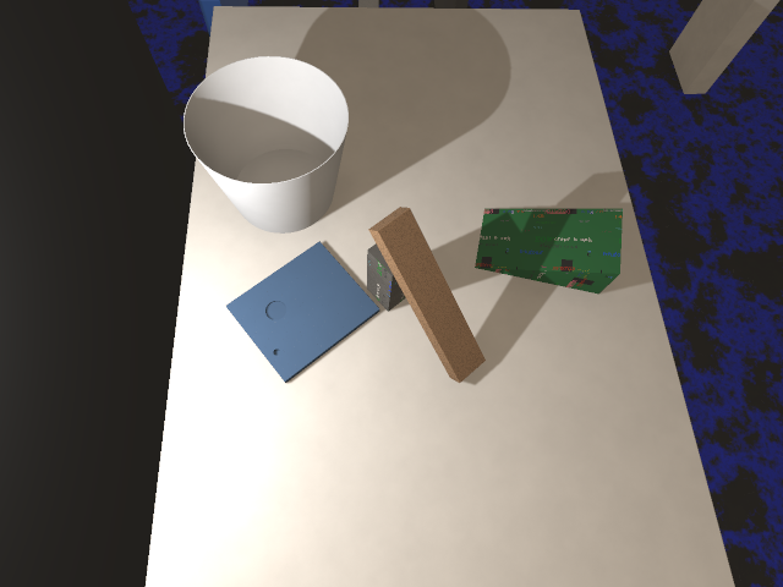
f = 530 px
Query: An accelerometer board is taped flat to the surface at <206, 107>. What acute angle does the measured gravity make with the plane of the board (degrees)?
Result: 9°
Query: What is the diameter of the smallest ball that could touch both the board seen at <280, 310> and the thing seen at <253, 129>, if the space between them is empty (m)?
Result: 0.033 metres
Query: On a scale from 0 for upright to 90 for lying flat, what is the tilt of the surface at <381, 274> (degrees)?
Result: 1°
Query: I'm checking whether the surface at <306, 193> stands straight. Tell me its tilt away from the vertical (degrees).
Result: 10°
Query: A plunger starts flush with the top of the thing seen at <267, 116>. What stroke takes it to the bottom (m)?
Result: 0.163 metres
